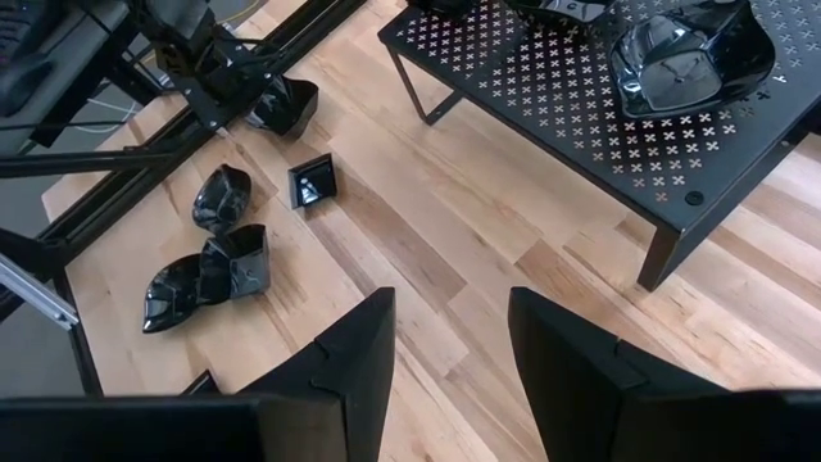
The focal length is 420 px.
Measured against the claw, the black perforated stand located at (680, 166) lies right.
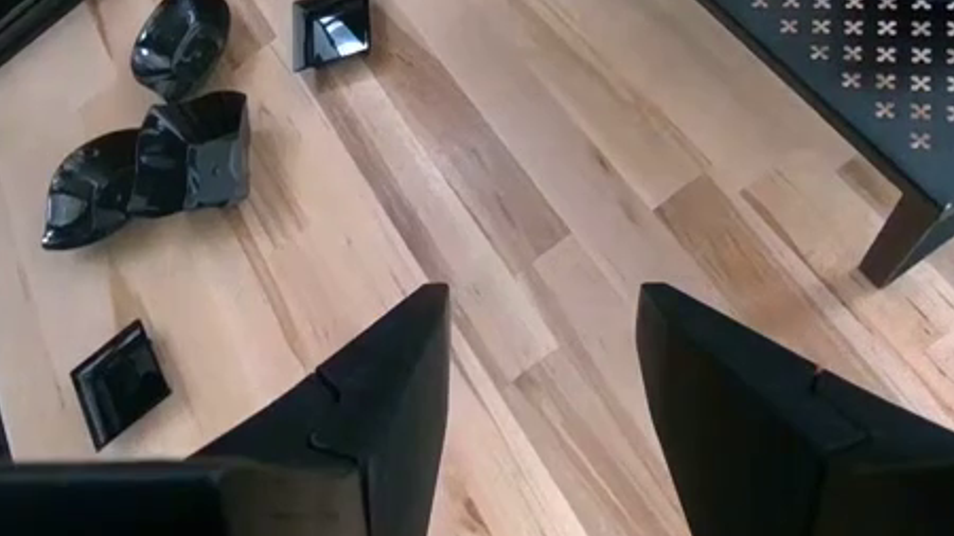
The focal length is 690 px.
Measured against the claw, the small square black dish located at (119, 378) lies left.
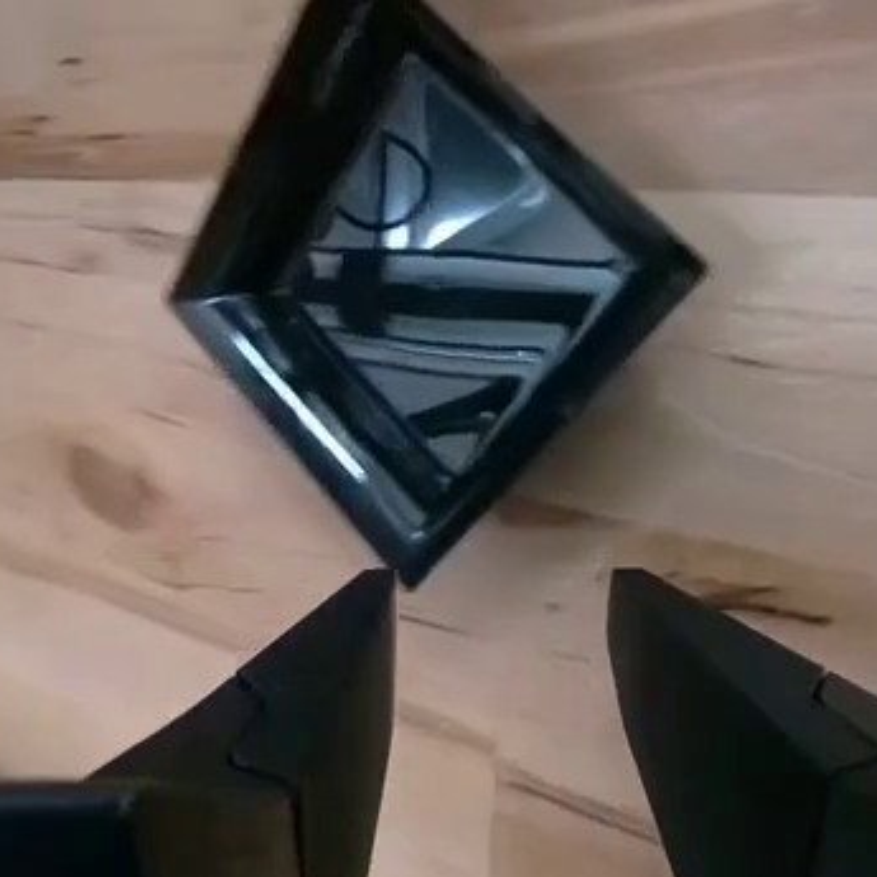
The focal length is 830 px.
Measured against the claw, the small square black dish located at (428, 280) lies left.
